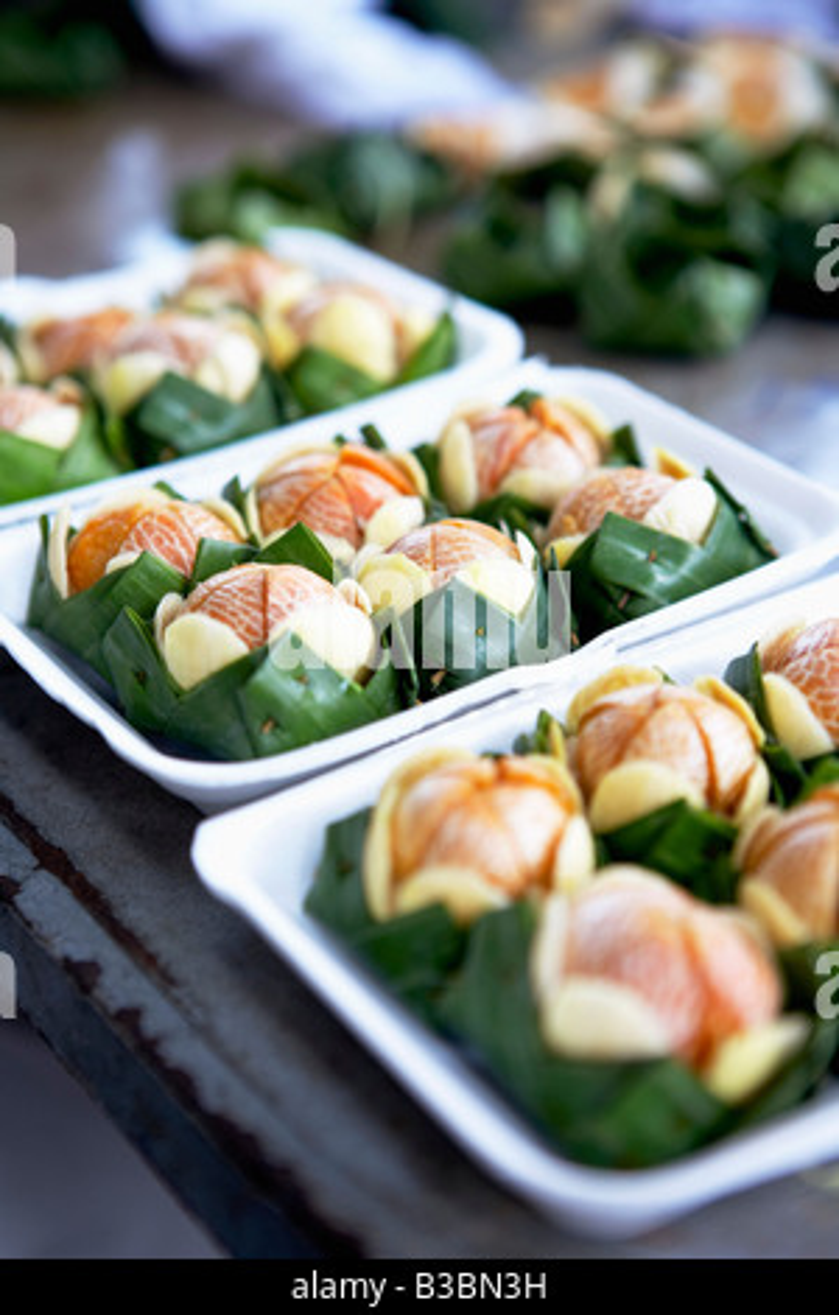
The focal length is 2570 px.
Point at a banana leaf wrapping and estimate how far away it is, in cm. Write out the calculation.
Location: (250, 684)
Opposite edges: (107, 672), (398, 684)
Size in pixels = √((398 - 107)² + (684 - 672)²) = 291 px
True size ≈ 6.8 cm
Depth = focal length · true size / size in pixels = 2570 · 6.8 / 291 = 60.1 cm
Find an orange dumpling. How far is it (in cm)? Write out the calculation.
Location: (658, 980)
Opposite edges: (541, 930), (801, 1039)
Size in pixels = √((801 - 541)² + (1039 - 930)²) = 282 px
True size ≈ 5.5 cm
Depth = focal length · true size / size in pixels = 2570 · 5.5 / 282 = 50.1 cm
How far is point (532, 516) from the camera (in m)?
0.697
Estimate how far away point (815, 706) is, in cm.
58.8
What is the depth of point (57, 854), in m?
0.616
